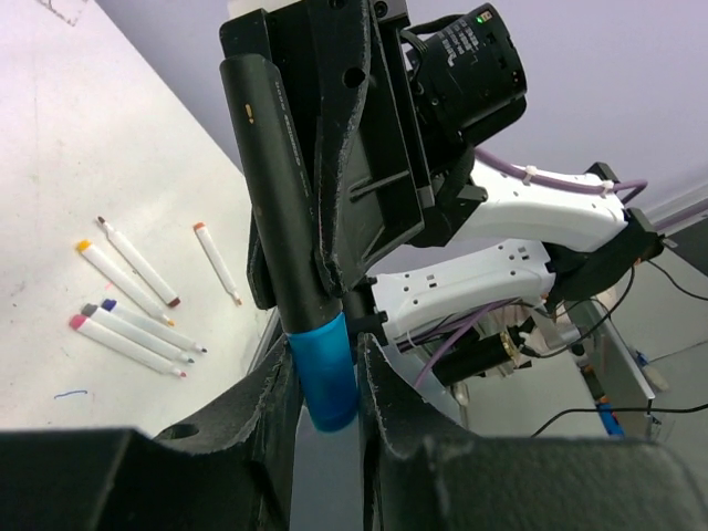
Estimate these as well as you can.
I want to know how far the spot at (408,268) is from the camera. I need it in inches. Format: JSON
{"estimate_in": 32.4}
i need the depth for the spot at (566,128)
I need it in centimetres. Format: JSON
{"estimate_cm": 65.6}
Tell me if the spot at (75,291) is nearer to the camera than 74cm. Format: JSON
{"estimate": true}
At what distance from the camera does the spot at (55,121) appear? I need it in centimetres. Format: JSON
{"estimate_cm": 43.0}
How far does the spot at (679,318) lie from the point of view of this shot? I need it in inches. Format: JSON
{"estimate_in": 90.4}
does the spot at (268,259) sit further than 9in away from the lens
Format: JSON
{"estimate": false}
